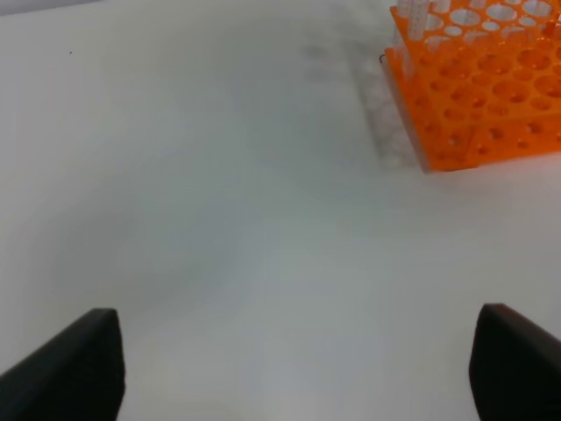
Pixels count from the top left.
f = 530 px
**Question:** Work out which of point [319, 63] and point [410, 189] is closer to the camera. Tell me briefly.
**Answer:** Point [410, 189], by the look of it.

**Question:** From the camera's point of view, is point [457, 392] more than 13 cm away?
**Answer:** Yep

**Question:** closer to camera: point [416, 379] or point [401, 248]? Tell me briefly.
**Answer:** Going with point [416, 379].

